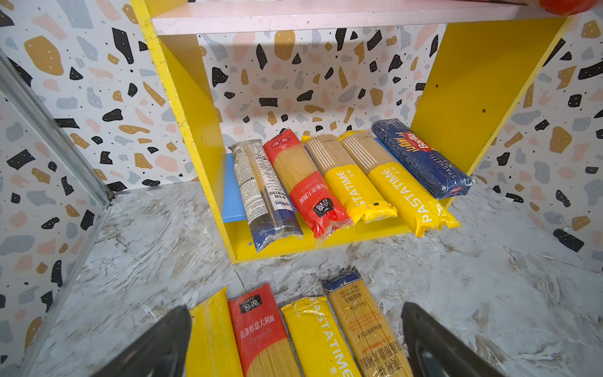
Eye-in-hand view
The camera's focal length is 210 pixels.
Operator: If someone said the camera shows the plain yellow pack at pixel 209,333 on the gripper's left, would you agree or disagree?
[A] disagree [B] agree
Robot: B
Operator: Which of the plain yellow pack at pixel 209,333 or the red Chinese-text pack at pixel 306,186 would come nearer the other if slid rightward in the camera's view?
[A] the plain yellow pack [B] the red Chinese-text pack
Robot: A
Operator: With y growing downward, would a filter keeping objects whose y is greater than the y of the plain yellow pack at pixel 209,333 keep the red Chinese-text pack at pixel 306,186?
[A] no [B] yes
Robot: A
